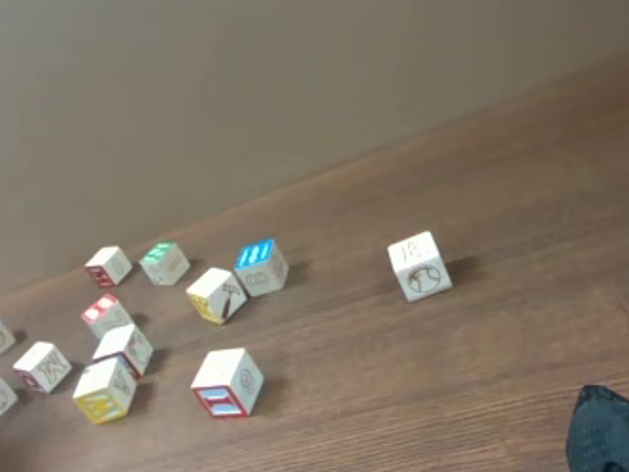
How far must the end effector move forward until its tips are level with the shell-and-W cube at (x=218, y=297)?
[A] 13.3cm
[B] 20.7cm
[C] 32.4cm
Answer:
C
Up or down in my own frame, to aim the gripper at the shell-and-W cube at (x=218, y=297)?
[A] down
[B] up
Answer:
A
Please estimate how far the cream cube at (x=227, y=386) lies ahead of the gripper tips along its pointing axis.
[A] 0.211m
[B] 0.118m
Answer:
A
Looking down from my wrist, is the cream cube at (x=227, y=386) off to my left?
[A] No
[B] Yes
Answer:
B
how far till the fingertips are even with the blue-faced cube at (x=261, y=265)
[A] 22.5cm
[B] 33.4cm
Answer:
B
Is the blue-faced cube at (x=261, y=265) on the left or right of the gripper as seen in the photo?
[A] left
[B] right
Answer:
A
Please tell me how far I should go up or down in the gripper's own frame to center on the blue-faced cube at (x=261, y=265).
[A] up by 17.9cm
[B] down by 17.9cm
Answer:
B
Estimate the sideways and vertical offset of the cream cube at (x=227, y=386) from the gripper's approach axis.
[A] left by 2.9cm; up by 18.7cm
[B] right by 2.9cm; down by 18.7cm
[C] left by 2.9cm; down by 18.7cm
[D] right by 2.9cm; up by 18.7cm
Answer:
C
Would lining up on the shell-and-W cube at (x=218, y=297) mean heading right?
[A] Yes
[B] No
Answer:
B
